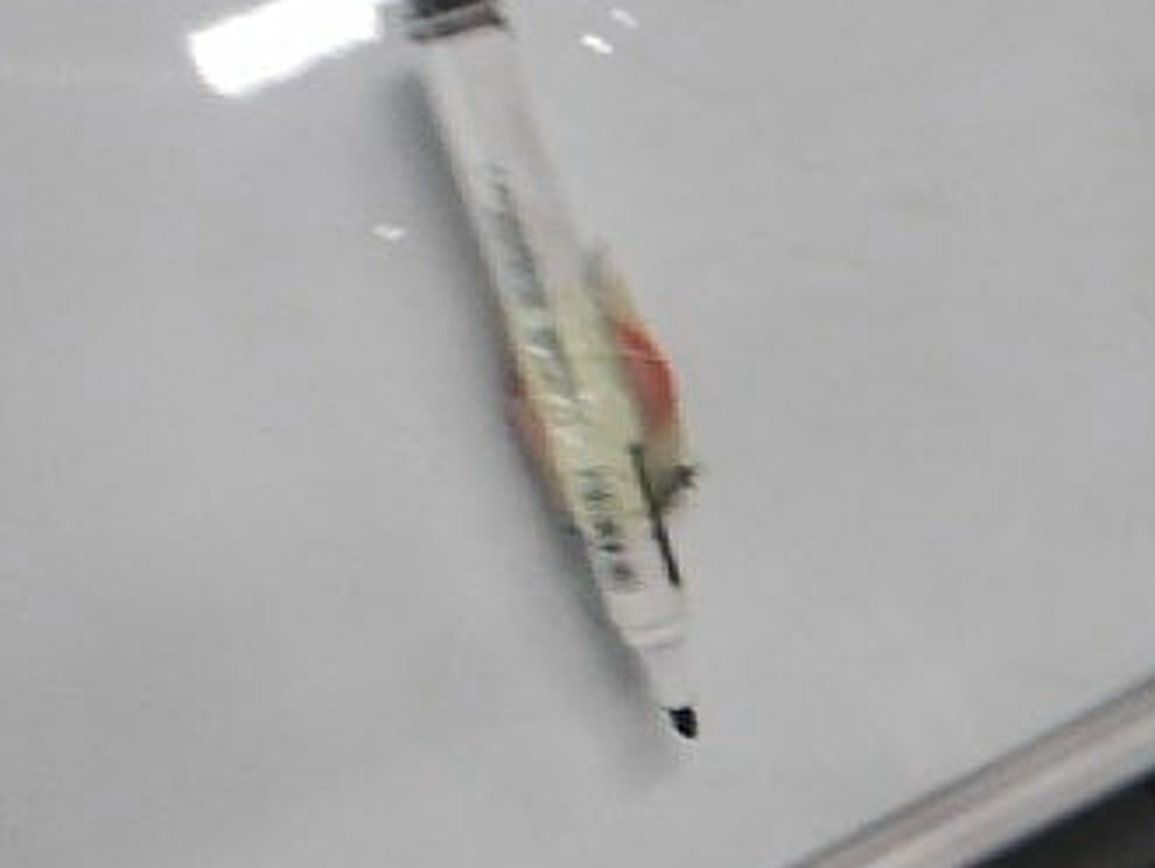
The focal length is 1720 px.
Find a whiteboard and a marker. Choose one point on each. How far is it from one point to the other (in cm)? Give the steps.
Whiteboard: at (131, 680), depth ≈ 30.5 cm
Marker: at (603, 449), depth ≈ 30.9 cm
Difference in the image plane ≈ 9.2 cm
Depth difference = 30.9 - 30.5 = 0.4 cm
Straight-line distance = √(difference in the image plane² + depth difference²) = √(9.2² + 0.4²) = 9.2 cm
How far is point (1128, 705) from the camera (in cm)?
38.0
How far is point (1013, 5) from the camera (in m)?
0.327
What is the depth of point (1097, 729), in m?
0.378
